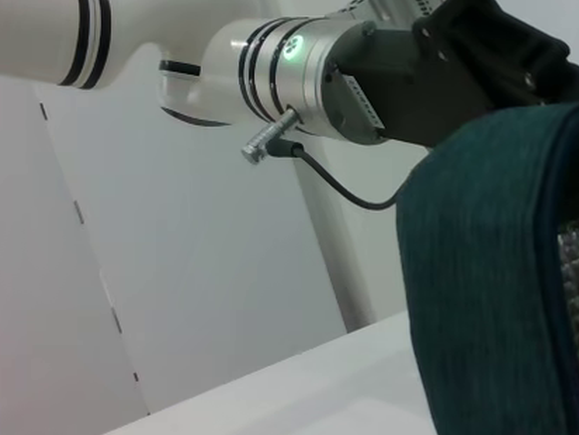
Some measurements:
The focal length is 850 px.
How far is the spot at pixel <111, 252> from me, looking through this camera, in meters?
Approximately 1.490 meters.
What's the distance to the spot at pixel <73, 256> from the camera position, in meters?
Approximately 1.490 meters.
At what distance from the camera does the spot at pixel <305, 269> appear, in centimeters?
Approximately 151.9 centimeters.
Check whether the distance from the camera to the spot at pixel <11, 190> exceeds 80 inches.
Nope.
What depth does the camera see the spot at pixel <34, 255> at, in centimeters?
Approximately 147.6 centimeters.
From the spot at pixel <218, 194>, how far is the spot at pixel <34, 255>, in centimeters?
Approximately 31.9 centimeters.
